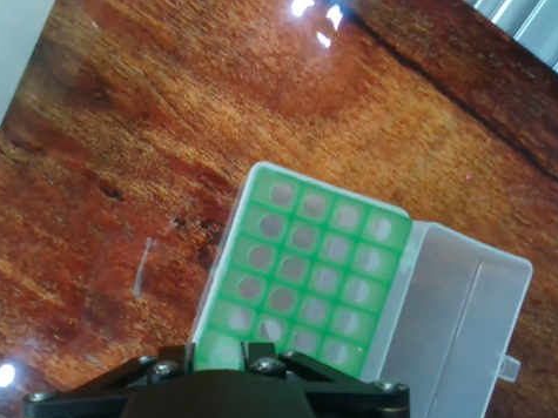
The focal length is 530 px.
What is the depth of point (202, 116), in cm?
39.8
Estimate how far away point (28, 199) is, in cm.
39.5
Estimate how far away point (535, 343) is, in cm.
41.6
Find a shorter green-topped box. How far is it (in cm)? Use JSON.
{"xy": [307, 288], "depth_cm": 27.0}
